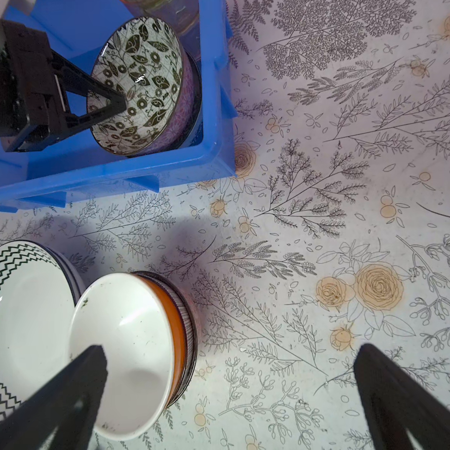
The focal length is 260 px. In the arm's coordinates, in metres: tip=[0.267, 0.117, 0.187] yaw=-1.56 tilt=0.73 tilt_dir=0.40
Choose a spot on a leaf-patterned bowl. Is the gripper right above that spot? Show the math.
Leaf-patterned bowl: pixel (141, 63)
Going straight down, the gripper lands at: (285, 301)
Gap right in the image ≈ -0.127 m
Gap up in the image ≈ 0.226 m
Image right, in the arm's axes = (cos(yaw), sin(yaw)) = (cos(-1.56), sin(-1.56)) = (0.011, -1.000)
Image up, in the arm's axes = (-sin(yaw), cos(yaw)) = (1.000, 0.011)
Move = gap right × image right + gap up × image up = -0.127 × (0.011, -1.000) + 0.226 × (1.000, 0.011) = (0.225, 0.129) m
Target = tip + move = (0.267, 0.117) + (0.225, 0.129) = (0.492, 0.246) m
Distance to move = √(0.225² + 0.129²) = 0.259 m
Lined up (within 0.02 m)? 0.259 ≥ 0.02, so no
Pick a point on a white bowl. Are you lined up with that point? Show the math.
White bowl: pixel (121, 321)
Going straight down, the gripper lands at: (285, 301)
Gap right in the image ≈ -0.152 m
Gap up in the image ≈ -0.015 m
Image right, in the arm's axes = (cos(yaw), sin(yaw)) = (cos(-1.56), sin(-1.56)) = (0.011, -1.000)
Image up, in the arm's axes = (-sin(yaw), cos(yaw)) = (1.000, 0.011)
Move = gap right × image right + gap up × image up = -0.152 × (0.011, -1.000) + (-0.015) × (1.000, 0.011) = (-0.017, 0.152) m
Target = tip + move = (0.267, 0.117) + (-0.017, 0.152) = (0.250, 0.269) m
Distance to move = √((-0.017)² + 0.152²) = 0.153 m
Lined up (within 0.02 m)? 0.153 ≥ 0.02, so no
